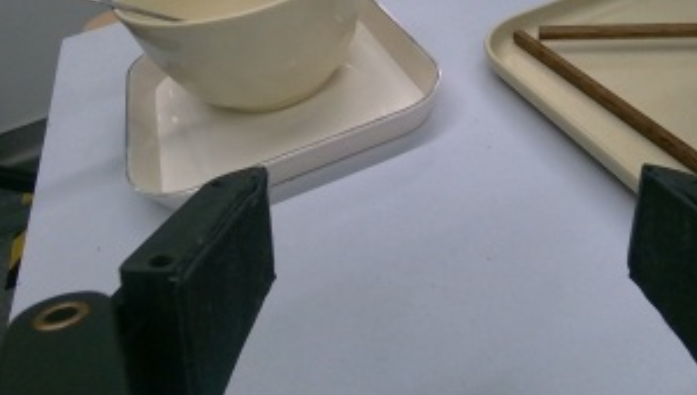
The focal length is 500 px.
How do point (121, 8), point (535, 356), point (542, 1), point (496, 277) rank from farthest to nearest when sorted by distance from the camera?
1. point (542, 1)
2. point (121, 8)
3. point (496, 277)
4. point (535, 356)

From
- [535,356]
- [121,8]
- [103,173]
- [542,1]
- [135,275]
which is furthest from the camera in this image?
[542,1]

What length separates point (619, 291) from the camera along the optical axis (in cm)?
15.7

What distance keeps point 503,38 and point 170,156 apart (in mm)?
183

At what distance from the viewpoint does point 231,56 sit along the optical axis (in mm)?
218

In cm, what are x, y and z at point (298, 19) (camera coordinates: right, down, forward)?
(-2.1, -7.6, 21.3)

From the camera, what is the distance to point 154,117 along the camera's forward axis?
28.5 cm

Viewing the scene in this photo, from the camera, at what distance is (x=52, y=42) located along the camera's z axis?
1.314 metres

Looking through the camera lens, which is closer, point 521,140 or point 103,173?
point 521,140

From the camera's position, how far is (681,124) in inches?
7.77

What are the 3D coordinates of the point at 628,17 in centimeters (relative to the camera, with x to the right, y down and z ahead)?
(15.6, -10.0, 25.9)

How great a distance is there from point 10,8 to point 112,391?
1.488 meters

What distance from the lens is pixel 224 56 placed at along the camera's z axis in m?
0.218

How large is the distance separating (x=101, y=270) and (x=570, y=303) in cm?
18.1

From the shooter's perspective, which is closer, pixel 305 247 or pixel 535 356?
pixel 535 356

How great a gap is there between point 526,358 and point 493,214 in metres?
0.058

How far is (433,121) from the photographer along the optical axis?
0.777 feet

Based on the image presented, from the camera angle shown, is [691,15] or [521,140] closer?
[521,140]

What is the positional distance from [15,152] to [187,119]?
4.743ft

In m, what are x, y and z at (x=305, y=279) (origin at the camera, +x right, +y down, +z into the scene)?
(-0.015, 0.030, 0.190)

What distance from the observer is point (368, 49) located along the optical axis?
29.1 cm

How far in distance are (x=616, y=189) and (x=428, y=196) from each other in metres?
0.073

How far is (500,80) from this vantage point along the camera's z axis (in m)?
0.249
